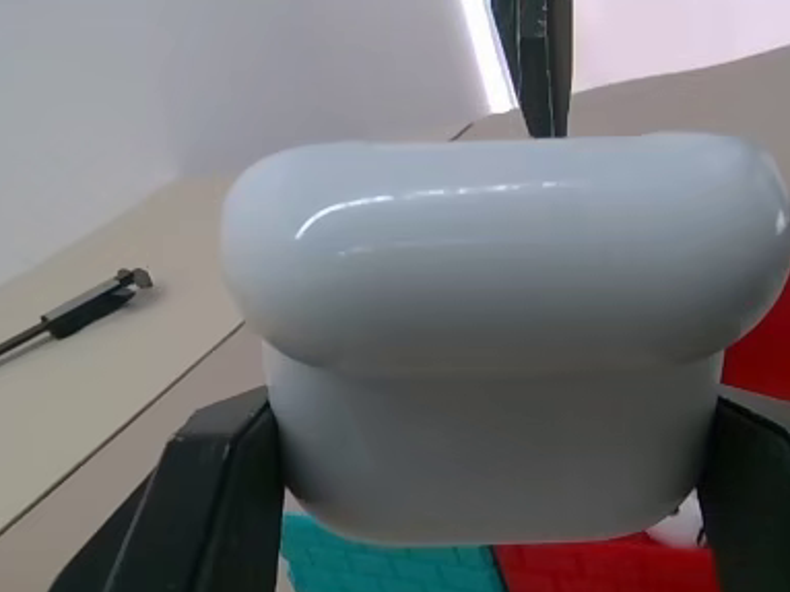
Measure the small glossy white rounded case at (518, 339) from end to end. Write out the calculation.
Real size ≈ 4.5 cm
Endpoints: (267, 346), (743, 334)
Size in the image = √((743 − 267)² + (346 − 334)²) = 476 px
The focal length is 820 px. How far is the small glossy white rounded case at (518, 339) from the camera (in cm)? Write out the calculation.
Depth = focal length × real size / size in the image = 820 × 4.5 / 476 = 7.8 cm
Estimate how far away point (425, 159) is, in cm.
7.5
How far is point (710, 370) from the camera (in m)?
0.085
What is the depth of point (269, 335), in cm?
7.9
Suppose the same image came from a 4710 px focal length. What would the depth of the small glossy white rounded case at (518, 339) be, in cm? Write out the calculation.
Depth = focal length × real size / size in the image = 4710 × 4.5 / 476 = 44.5 cm
